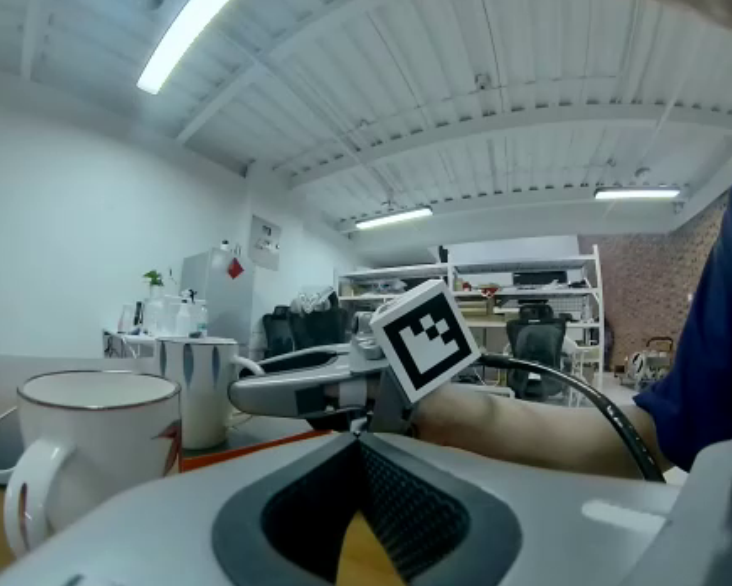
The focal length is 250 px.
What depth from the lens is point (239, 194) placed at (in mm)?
2883

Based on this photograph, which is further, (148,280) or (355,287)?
(355,287)

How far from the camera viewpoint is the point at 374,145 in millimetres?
2788

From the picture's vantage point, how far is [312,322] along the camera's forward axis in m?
1.99

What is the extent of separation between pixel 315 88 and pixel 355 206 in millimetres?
2284

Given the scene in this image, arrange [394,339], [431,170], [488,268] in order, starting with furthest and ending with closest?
1. [488,268]
2. [431,170]
3. [394,339]

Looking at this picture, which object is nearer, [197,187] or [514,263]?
[197,187]

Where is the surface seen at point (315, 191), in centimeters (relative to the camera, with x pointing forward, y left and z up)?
(376.0, 76.2, 158.1)

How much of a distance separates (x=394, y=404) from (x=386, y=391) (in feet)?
0.04

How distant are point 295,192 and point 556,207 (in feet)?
13.01

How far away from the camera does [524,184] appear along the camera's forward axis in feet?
10.54

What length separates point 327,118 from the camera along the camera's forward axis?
2315 millimetres

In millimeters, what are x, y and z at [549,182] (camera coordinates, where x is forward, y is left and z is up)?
(3059, -2575, 1572)

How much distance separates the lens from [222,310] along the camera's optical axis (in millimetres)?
2015

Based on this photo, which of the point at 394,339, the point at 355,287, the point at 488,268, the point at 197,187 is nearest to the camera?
the point at 394,339

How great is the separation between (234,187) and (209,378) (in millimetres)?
3338

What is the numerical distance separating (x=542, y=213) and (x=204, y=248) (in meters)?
4.67

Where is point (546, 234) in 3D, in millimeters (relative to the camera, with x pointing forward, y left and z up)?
(3492, -2773, 924)

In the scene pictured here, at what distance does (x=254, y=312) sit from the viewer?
279.1cm

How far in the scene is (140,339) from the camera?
1.05 metres

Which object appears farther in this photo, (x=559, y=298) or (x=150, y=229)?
(x=559, y=298)

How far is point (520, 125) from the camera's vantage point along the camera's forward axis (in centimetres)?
201.9

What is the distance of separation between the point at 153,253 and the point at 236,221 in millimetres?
1079
